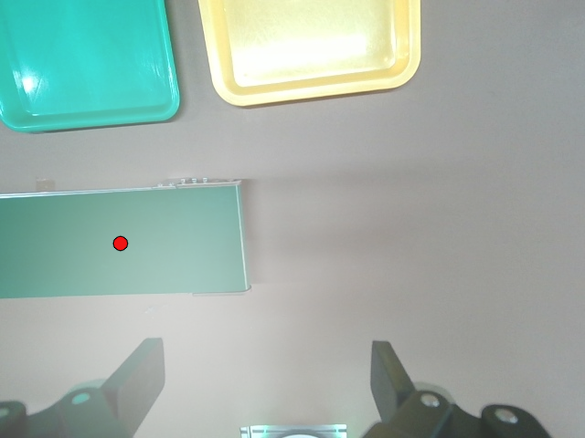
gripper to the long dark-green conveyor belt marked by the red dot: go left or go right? left
